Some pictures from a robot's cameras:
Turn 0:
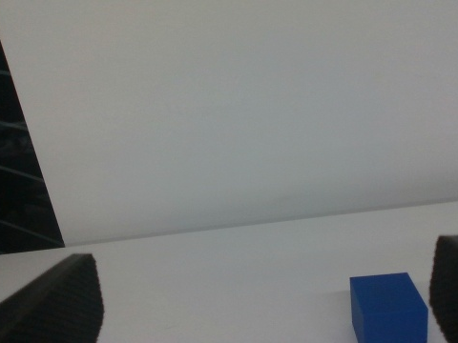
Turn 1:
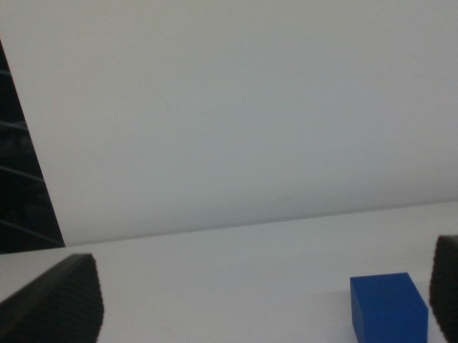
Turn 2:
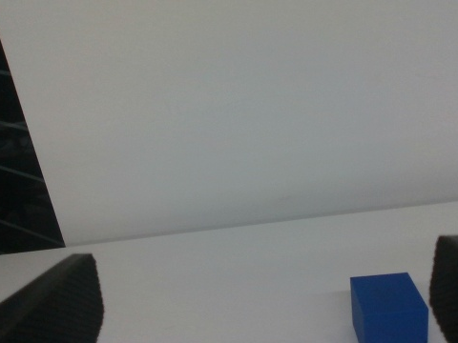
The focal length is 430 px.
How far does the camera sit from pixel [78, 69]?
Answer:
About 22.8 inches
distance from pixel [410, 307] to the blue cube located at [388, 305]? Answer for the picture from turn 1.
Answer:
About 0.6 inches
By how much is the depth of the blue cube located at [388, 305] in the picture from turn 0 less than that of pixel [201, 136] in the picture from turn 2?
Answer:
11.1 inches
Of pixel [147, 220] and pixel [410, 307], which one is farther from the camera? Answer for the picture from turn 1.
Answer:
Pixel [147, 220]
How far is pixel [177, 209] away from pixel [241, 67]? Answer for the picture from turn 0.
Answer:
About 9.0 inches
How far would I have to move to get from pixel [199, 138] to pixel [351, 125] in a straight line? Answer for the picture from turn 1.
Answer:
About 8.5 inches
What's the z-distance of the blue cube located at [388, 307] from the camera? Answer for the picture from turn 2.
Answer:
About 12.8 inches
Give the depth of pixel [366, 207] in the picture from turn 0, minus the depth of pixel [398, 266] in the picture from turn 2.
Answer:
7.0 inches
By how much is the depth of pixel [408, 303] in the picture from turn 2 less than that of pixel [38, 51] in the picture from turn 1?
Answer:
9.7 inches
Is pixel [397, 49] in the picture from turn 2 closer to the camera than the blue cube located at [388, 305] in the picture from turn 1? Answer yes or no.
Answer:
No
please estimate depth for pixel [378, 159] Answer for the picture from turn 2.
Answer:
About 24.3 inches
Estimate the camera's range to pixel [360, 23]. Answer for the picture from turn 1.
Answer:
About 21.7 inches
